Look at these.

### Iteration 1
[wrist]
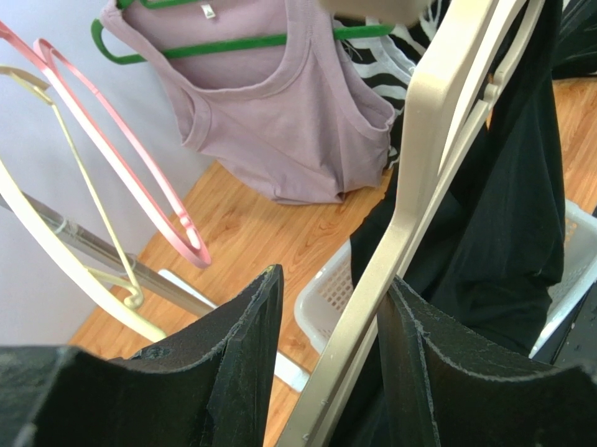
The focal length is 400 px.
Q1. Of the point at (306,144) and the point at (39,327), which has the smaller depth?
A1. point at (306,144)

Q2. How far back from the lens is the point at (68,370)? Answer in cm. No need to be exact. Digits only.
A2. 3


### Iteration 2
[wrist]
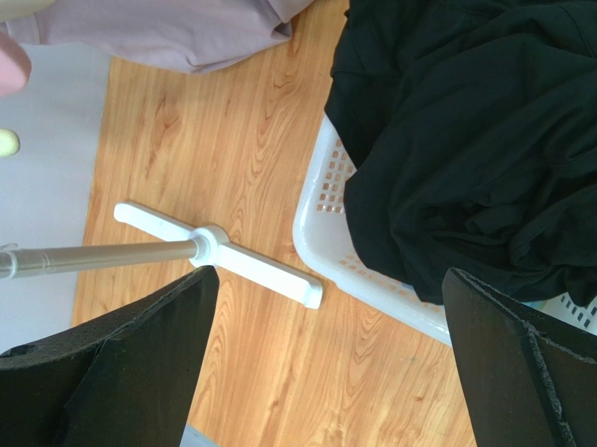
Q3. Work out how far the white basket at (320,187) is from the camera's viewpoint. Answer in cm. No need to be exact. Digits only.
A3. 37

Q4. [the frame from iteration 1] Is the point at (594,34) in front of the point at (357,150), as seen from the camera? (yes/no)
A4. yes


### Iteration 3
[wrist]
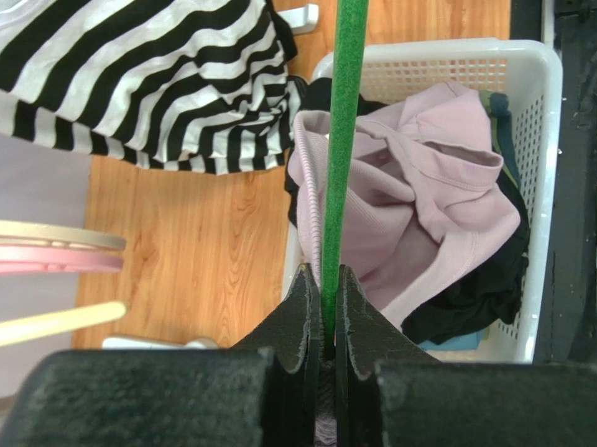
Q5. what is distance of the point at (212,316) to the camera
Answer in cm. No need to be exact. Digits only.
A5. 63

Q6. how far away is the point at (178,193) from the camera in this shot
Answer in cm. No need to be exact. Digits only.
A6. 68

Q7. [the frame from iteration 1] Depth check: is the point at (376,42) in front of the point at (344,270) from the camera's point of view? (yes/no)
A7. yes

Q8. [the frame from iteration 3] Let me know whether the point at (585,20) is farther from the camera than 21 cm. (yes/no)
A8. yes

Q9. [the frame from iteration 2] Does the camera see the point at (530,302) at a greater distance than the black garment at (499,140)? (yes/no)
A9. yes

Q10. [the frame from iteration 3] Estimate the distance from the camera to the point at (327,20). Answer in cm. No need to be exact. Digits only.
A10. 60

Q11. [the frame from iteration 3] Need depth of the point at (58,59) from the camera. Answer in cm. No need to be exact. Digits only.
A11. 41

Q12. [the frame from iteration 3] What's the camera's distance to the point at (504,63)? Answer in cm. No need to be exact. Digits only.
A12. 41

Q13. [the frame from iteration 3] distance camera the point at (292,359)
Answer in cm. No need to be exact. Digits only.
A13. 7

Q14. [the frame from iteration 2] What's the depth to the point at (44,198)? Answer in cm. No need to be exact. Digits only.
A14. 66

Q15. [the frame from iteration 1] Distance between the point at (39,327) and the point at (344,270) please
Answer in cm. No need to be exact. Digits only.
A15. 59

